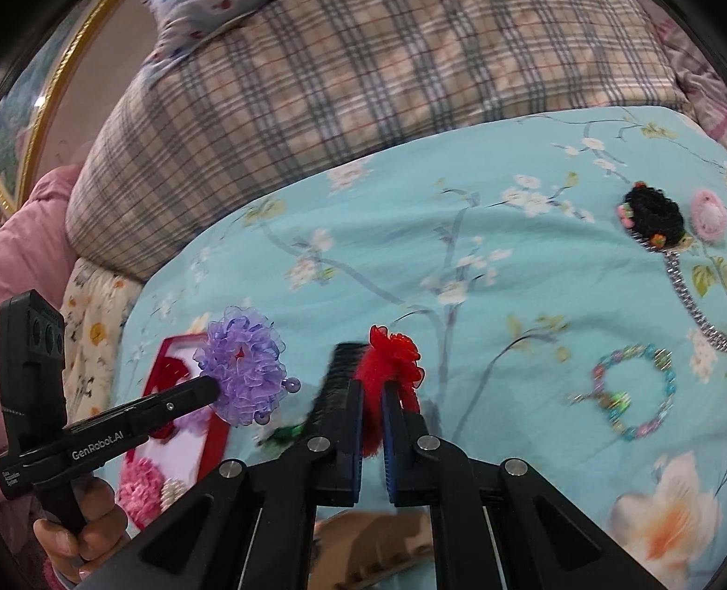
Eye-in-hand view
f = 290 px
**Say how far the spot at pixel <217, 403> is from the spot at pixel <395, 104>. Answer in centimetres.**
approximately 39.4cm

**Does the gap between the lens and the spot at pixel <395, 104> exceed 60cm?**
no

**Need the camera-distance difference: the spot at pixel <135, 251> minus the spot at pixel <144, 356>. Answer in centimetres.**
approximately 8.0cm

**The spot at pixel <473, 240> or the spot at pixel <519, 408>: which one is farther away from the camera?**
the spot at pixel <473, 240>

**Between the spot at pixel <144, 356> and the spot at pixel <473, 240>, how far is it? Answer in centimetres.**
approximately 56.5cm

**If I'm looking through this camera, how far away is the spot at pixel <609, 240>? Answer in centimetres.**
approximately 16.2cm

**What's the z-distance of the spot at pixel <217, 403> from the camera? Answer in centimetres.**
approximately 16.5cm

**How much distance lies between the spot at pixel <609, 240> and the spot at pixel <519, 408>, point to point? Answer in centimetres.**
approximately 15.1cm

